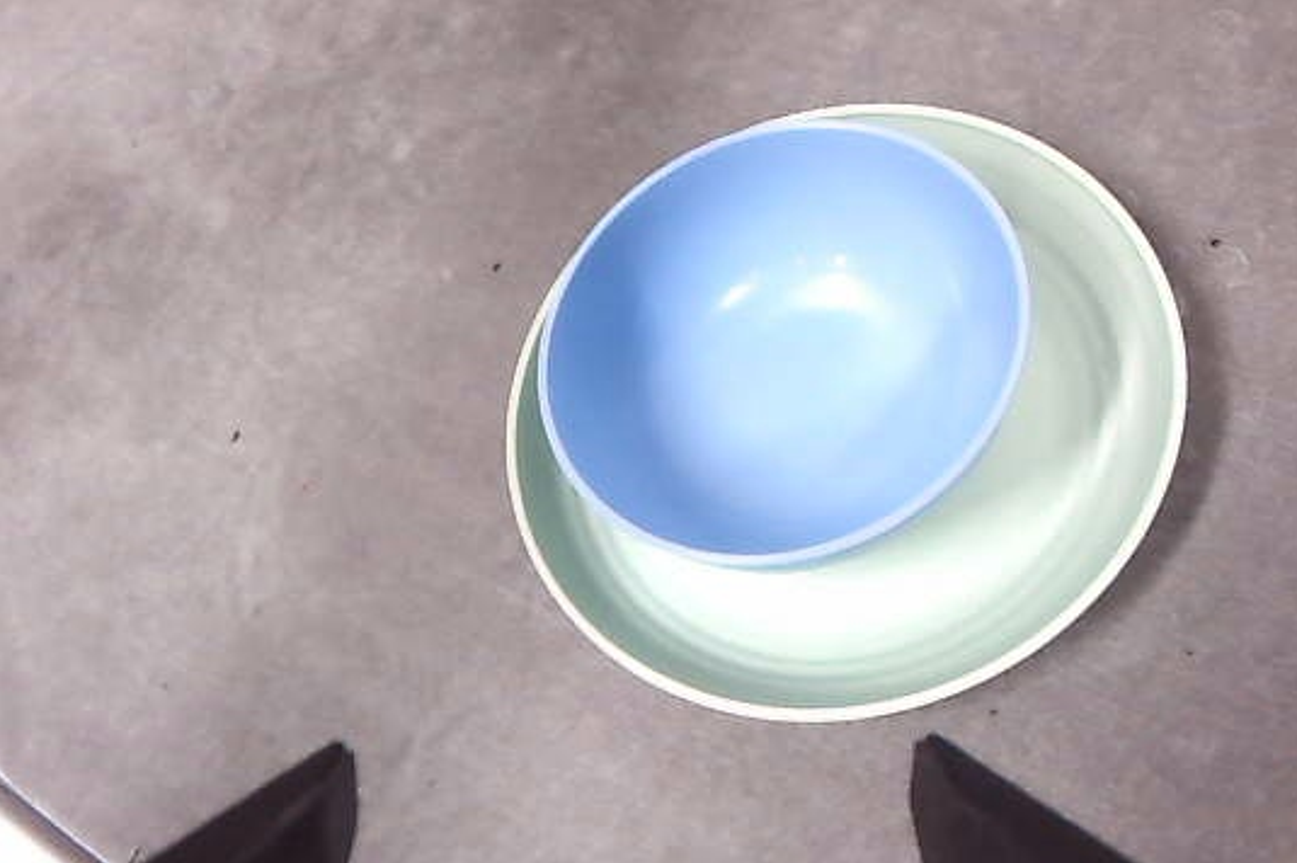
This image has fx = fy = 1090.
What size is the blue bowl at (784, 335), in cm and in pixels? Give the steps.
Physical span ≈ 13.3 cm
Edge pixels: (681, 549), (889, 133)
Span in the image = sqrt((889 - 681)^2 + (549 - 133)^2) = 465 px
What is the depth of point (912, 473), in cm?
31.6
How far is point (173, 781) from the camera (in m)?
0.386
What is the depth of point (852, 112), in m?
0.376
